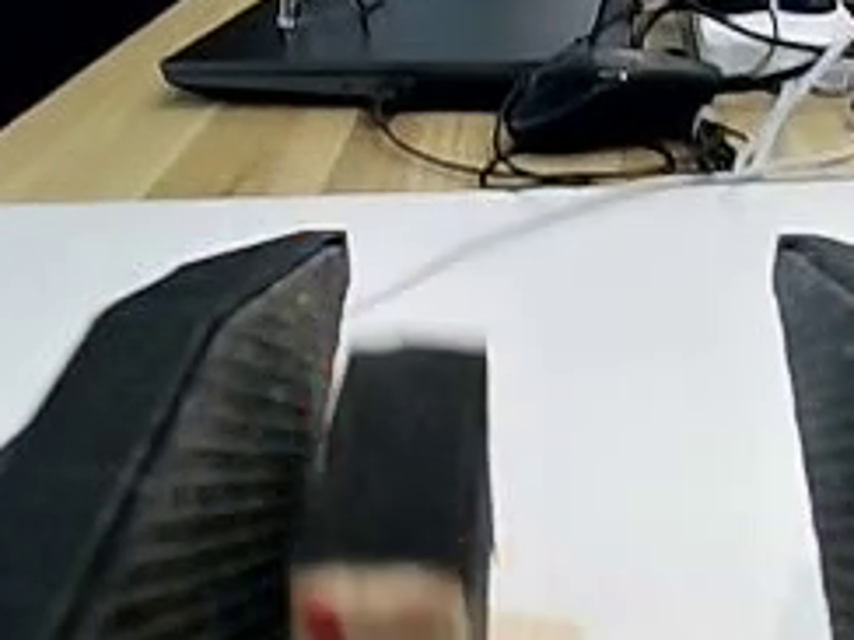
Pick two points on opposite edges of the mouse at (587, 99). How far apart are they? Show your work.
Physical size ≈ 10.1 cm
Endpoints: (509, 99), (712, 99)
Apparent size = 712 − 509 = 203 px
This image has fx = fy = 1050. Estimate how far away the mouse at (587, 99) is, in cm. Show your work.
Depth = focal length × physical size ÷ apparent size = 1050 × 10.1 ÷ 203 = 52.2 cm
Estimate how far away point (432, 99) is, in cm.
57.5
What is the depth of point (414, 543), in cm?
6.9
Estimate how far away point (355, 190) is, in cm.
48.6
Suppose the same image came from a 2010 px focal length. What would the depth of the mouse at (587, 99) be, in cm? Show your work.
Depth = focal length × physical size ÷ apparent size = 2010 × 10.1 ÷ 203 = 100.0 cm
